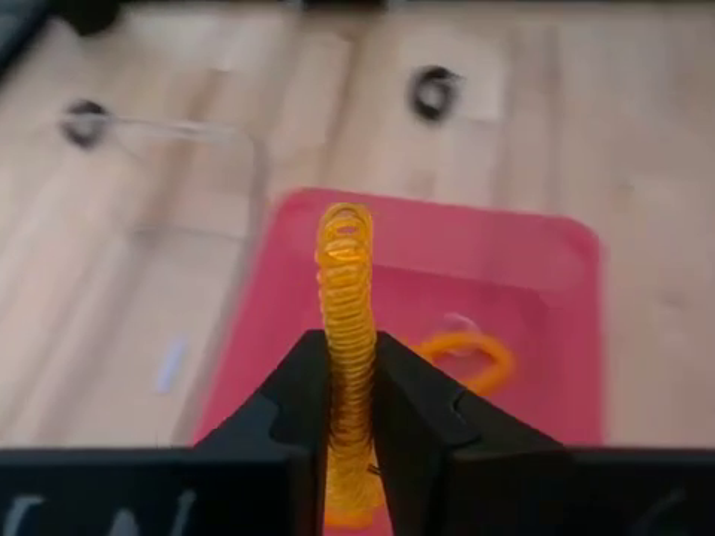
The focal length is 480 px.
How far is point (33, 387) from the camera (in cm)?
34.7
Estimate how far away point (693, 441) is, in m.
0.280
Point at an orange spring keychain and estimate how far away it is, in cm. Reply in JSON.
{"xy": [352, 432], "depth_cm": 9.6}
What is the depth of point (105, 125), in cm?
48.2
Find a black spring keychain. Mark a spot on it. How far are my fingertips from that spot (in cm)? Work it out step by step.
Where the fingertips would meet: pixel (349, 357), depth ≈ 11.0 cm
Black spring keychain: pixel (435, 84), depth ≈ 45.2 cm
Ahead = object depth - fingertip depth = 45.2 - 11.0 = 34.2 cm
Right of the fingertips ≈ 11.3 cm
Down from the fingertips ≈ -19.7 cm
Total distance = √(ahead² + right² + down²) = √(34.2² + 11.3² + (-19.7)²) = 41.1 cm
